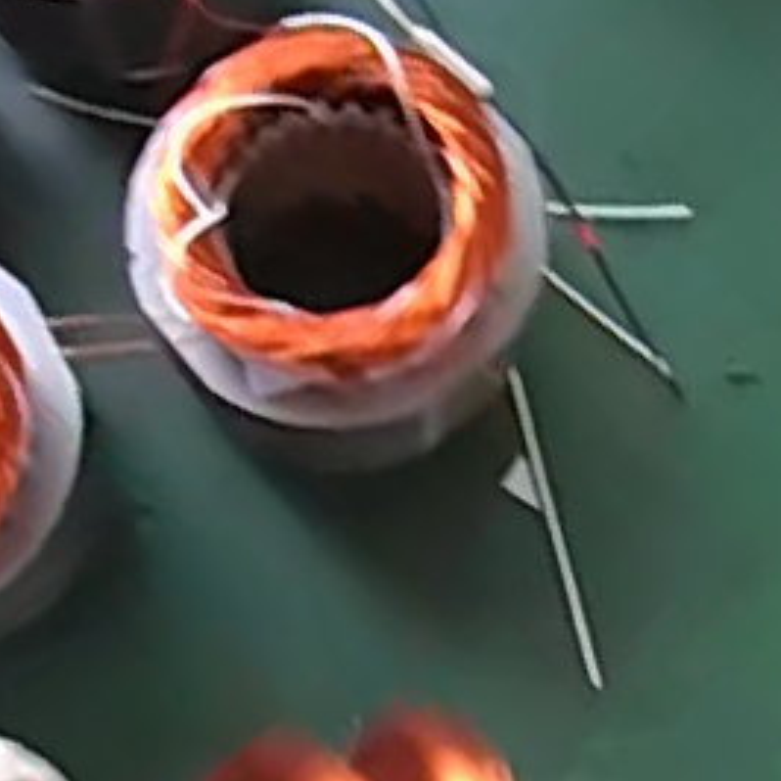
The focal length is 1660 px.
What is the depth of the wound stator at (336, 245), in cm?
64.9
